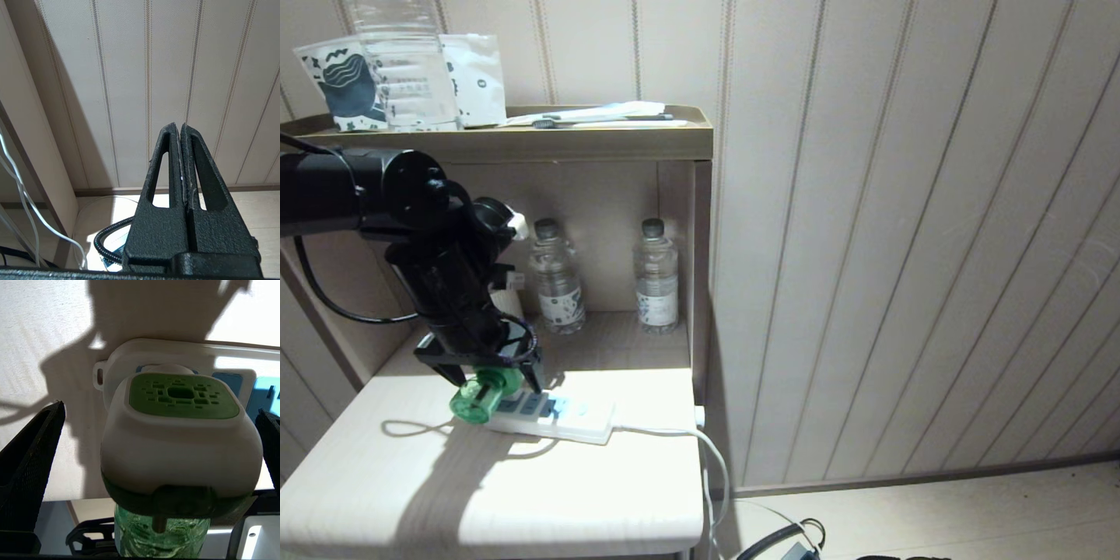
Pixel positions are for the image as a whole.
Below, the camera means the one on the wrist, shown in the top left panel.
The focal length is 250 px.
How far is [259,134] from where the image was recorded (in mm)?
902

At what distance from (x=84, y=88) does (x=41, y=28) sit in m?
0.198

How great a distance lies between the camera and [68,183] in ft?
3.480

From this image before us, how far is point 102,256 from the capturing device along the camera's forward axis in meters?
1.027

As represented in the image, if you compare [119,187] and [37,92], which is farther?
[119,187]

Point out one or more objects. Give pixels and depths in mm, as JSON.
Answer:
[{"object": "beige panelled wall", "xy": [255, 78], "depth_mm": 734}]

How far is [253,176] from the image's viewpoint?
1093 mm

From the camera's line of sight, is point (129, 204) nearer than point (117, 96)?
No

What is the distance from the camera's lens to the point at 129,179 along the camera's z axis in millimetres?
1141

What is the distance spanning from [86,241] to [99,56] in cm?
78.4

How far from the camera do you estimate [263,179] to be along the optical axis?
1.104 m

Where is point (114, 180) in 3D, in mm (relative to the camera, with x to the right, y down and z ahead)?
(-114, 184, 1157)

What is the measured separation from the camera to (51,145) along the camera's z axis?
0.870 m

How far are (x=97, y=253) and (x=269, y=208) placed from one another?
77.1cm

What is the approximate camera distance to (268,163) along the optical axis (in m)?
1.018

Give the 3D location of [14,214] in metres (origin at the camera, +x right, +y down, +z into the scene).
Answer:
(-0.595, 0.354, 1.237)

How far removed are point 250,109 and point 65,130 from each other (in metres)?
0.647

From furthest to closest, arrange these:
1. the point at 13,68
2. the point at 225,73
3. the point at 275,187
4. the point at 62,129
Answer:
the point at 275,187 → the point at 62,129 → the point at 225,73 → the point at 13,68
